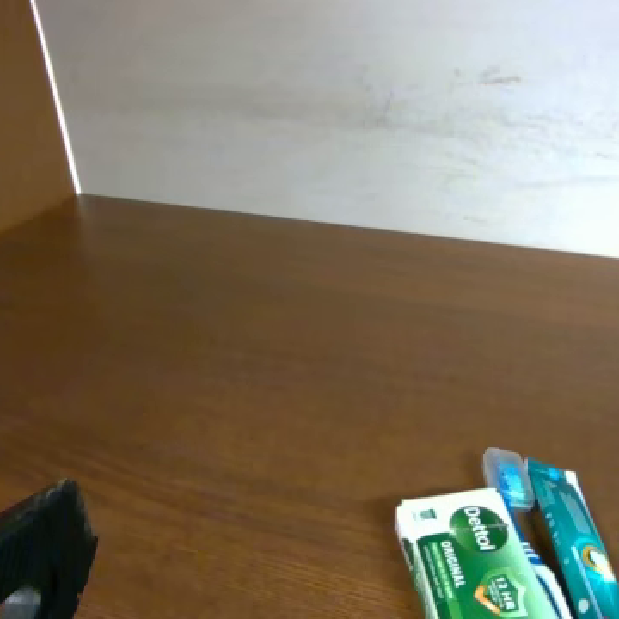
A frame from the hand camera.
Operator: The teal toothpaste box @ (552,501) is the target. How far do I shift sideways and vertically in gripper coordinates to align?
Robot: Right by 3.9 inches, down by 5.8 inches.
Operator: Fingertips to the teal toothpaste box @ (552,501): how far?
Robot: Roughly 9.2 inches.
